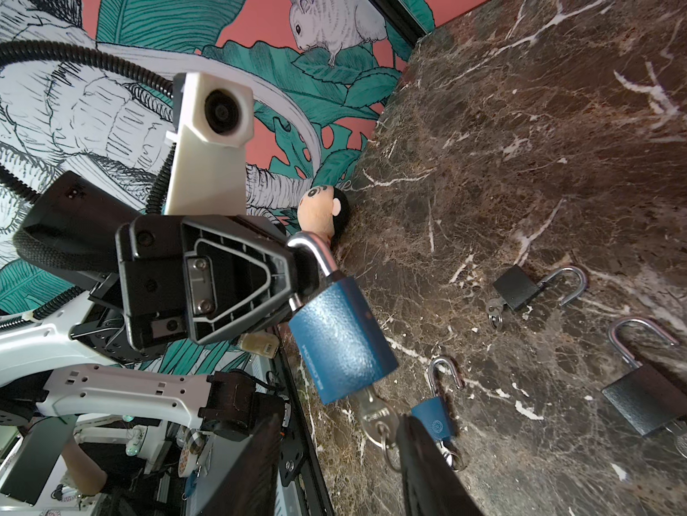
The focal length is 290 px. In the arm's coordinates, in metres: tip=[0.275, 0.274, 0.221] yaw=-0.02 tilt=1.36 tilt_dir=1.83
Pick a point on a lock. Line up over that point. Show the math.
Lock: pixel (642, 394)
Where the gripper would land: (580, 492)
Offset right in the image ≈ 0.060 m
Offset up in the image ≈ 0.038 m
Image right, in the arm's axes = (cos(yaw), sin(yaw)) = (cos(-0.02), sin(-0.02)) = (1.000, -0.020)
Image up, in the arm's axes = (-sin(yaw), cos(yaw)) = (0.020, 1.000)
Move = offset right · image right + offset up · image up = 0.060 · (1.000, -0.020) + 0.038 · (0.020, 1.000) = (0.061, 0.037) m
Goal = tip + move = (0.275, 0.274) + (0.061, 0.037) = (0.336, 0.311) m
Distance to move = √(0.061² + 0.037²) = 0.071 m
Lined up already (within 0.02 m)? 0.071 ≥ 0.02, so no
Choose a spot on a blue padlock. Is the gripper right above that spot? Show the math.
Blue padlock: pixel (348, 355)
Where the gripper would land: (580, 492)
Offset right in the image ≈ 0.015 m (measured in the arm's xy plane; from this camera angle, the point appears left of the landing spot)
Offset up in the image ≈ 0.018 m
Image right, in the arm's axes = (cos(yaw), sin(yaw)) = (cos(-0.02), sin(-0.02)) = (1.000, -0.020)
Image up, in the arm's axes = (-sin(yaw), cos(yaw)) = (0.020, 1.000)
Move = offset right · image right + offset up · image up = 0.015 · (1.000, -0.020) + 0.018 · (0.020, 1.000) = (0.015, 0.018) m
Goal = tip + move = (0.275, 0.274) + (0.015, 0.018) = (0.290, 0.292) m
Distance to move = √(0.015² + 0.018²) = 0.023 m
Lined up (within 0.02 m)? 0.023 ≥ 0.02, so no
